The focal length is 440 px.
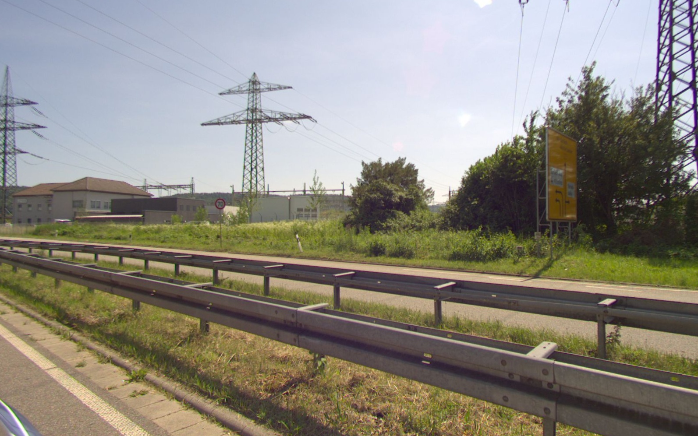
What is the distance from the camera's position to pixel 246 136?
218ft

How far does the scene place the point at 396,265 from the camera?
18584 mm

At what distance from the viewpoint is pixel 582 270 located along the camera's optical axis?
560 inches

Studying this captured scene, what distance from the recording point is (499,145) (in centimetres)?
2479

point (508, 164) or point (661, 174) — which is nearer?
point (661, 174)

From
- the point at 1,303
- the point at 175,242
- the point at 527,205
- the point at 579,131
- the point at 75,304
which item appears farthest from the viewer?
the point at 175,242

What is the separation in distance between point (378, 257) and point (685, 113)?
66.5 ft

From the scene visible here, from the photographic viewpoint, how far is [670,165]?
19.4m

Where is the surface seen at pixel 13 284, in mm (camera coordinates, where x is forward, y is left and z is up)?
(9912, 7306, -1412)

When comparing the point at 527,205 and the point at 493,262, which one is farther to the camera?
the point at 527,205

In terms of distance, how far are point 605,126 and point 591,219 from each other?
522 cm

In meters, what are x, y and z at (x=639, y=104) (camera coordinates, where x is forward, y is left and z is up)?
(21.14, -14.50, 5.52)

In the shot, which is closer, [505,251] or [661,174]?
[505,251]

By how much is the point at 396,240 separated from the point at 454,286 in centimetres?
1187

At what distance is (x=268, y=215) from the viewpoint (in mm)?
46542

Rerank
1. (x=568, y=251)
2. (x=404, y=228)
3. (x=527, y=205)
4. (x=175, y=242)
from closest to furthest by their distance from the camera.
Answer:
(x=568, y=251) → (x=527, y=205) → (x=404, y=228) → (x=175, y=242)

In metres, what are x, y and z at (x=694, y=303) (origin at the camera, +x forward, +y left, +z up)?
(9.06, -7.40, -1.78)

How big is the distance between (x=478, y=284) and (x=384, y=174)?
2346 cm

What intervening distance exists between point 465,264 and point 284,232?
17484mm

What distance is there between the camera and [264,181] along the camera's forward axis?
221 ft

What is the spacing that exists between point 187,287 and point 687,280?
13431 mm

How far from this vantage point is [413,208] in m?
31.8

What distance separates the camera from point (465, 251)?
58.4 ft
